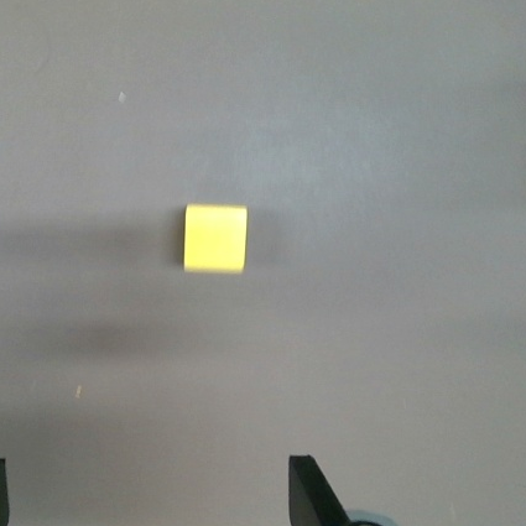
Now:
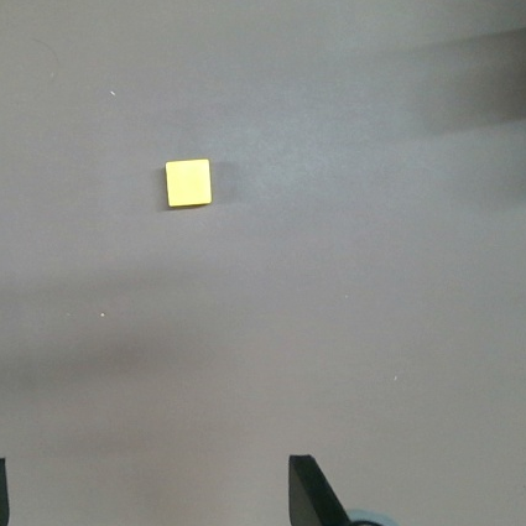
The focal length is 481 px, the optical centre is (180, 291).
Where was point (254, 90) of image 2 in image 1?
[318, 116]
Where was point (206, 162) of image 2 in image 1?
[243, 212]
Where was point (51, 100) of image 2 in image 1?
[36, 97]
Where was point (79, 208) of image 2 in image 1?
[61, 248]
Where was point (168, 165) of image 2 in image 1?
[191, 209]
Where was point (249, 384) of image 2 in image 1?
[261, 497]
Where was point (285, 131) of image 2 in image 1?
[353, 177]
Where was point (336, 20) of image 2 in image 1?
[445, 31]
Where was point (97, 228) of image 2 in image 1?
[82, 277]
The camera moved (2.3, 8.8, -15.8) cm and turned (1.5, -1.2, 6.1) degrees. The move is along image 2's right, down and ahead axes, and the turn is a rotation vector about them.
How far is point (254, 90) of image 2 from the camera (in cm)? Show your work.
Match in image 1: (318, 116)
Lens distortion: small
Corrected for the turn = (318, 116) rotated by (-1.5, 1.2, -6.1) degrees = (309, 115)
Parallax in x = 309 - 254 = 55 px
Pixels from centre = 309 - 180 = 129 px
Depth = (focal length * move right - pixels from centre * move ahead) / parallax = (481 * 2.3 - 129 * (-15.8)) / 55 = (1106.3 - (-2038.2)) / 55 = 3144.5 / 55 = 57.2 cm
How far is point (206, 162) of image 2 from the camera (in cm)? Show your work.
Match in image 1: (243, 212)
Lens distortion: small
Corrected for the turn = (243, 212) rotated by (-1.5, 1.2, -6.1) degrees = (245, 218)
Parallax in y = 218 - 162 = 56 px
Pixels from centre = 218 - 291 = -73 px
Depth = (focal length * move down - pixels from centre * move ahead) / parallax = (481 * 8.8 - (-73) * (-15.8)) / 56 = (4232.8 - 1153.4) / 56 = 3079.4 / 56 = 55.0 cm
